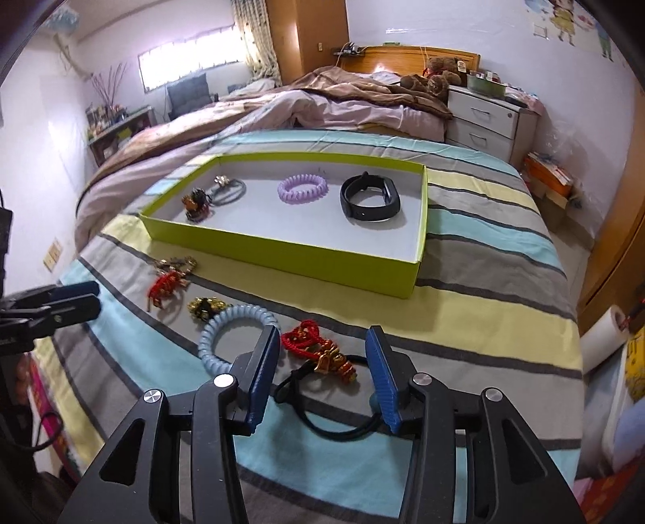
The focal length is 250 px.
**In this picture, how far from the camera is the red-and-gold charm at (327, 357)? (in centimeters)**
Roughly 12.1 centimeters from the viewpoint.

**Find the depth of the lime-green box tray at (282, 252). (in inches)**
About 6.5 inches.

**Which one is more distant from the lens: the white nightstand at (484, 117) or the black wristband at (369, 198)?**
The white nightstand sits farther back.

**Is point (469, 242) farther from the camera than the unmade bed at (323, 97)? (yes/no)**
no

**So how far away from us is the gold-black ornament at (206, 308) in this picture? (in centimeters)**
Maybe 15.5 centimeters.

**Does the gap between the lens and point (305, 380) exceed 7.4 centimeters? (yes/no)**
yes

